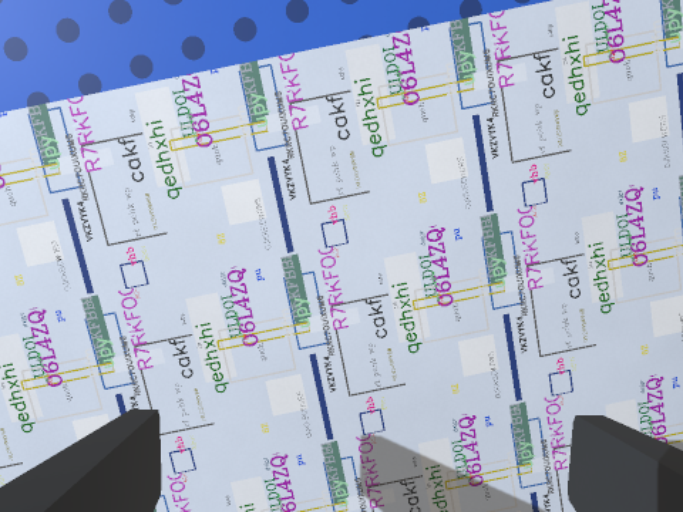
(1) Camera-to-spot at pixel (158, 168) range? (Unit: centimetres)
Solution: 13.8 centimetres
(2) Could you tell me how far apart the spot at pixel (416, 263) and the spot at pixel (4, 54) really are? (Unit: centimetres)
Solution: 12.7 centimetres
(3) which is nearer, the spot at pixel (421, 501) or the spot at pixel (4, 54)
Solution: The spot at pixel (4, 54)
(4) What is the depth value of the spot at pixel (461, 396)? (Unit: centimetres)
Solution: 15.4 centimetres
